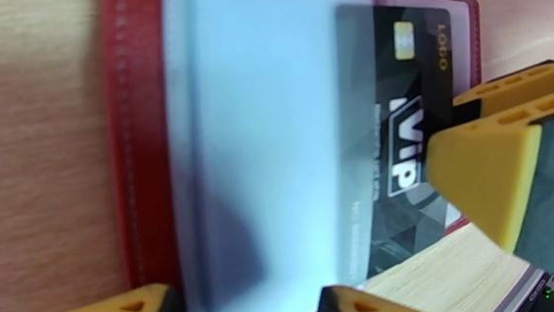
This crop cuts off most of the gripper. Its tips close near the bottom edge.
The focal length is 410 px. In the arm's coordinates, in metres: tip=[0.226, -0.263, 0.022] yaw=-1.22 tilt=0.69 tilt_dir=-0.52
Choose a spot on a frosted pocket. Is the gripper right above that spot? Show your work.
Frosted pocket: at (267, 165)
Going straight down, the gripper lands at: (235, 289)
Offset right in the image: about 0.008 m
Offset up in the image: about 0.032 m
Image right, in the arm's axes = (cos(yaw), sin(yaw)) = (cos(-1.22), sin(-1.22)) = (0.344, -0.939)
Image up, in the arm's axes = (-sin(yaw), cos(yaw)) = (0.939, 0.344)
Move = offset right * image right + offset up * image up = 0.008 * (0.344, -0.939) + 0.032 * (0.939, 0.344) = (0.033, 0.003) m
Target = tip + move = (0.226, -0.263) + (0.033, 0.003) = (0.259, -0.260) m
Distance to move = sqrt(0.033^2 + 0.003^2) = 0.033 m
Lined up (within 0.02 m)? 0.033 >= 0.02, so no
